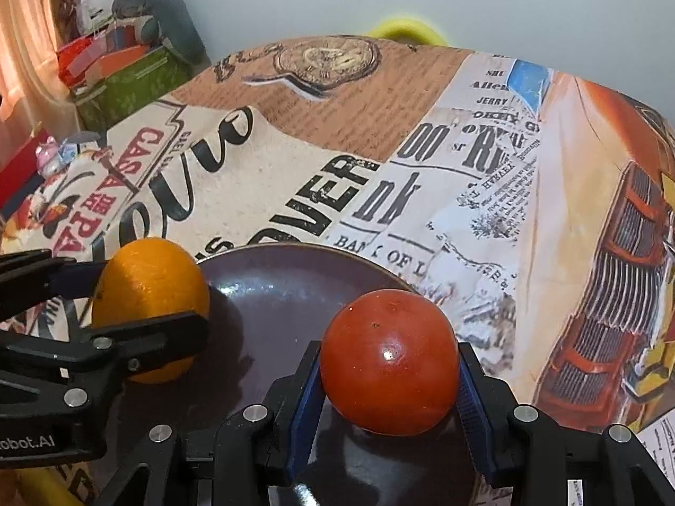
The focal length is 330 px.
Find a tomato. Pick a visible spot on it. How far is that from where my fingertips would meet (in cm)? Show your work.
Where the fingertips would meet: at (389, 362), depth ≈ 12.9 cm
Tomato: at (390, 364), depth ≈ 9.0 cm
Forward = object depth - fingertip depth = 9.0 - 12.9 = -3.9 cm
Right of the fingertips ≈ 0.0 cm
Down from the fingertips ≈ -1.1 cm
Total distance = √(forward² + right² + down²) = √((-3.9)² + 0.0² + (-1.1)²) = 4.1 cm
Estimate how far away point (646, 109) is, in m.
0.29
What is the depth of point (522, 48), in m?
0.82
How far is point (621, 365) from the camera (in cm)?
14.5
